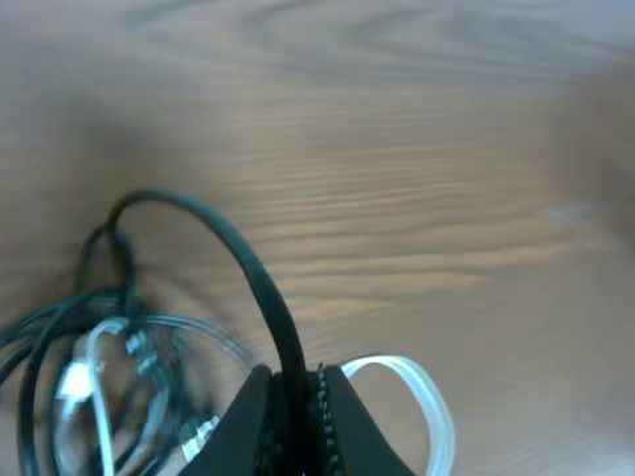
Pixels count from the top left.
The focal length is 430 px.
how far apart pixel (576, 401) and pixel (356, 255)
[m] A string stretched from pixel (576, 401) to pixel (356, 255) would measure 0.231 m.
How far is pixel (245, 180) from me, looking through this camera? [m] Pixel (245, 180) has a depth from the camera of 0.312 m.
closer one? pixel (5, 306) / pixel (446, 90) Between pixel (5, 306) and pixel (446, 90), the one more in the foreground is pixel (5, 306).
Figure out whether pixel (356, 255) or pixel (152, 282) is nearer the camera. In the comparison between pixel (152, 282) and pixel (356, 255), the closer to the camera is pixel (152, 282).
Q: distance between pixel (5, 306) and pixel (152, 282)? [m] Pixel (152, 282) lies at a distance from pixel (5, 306) of about 0.079 m.
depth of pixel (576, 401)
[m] Pixel (576, 401) lies at roughly 0.370 m from the camera.
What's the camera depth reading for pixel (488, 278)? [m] The distance between the lens and pixel (488, 278) is 0.375 m.
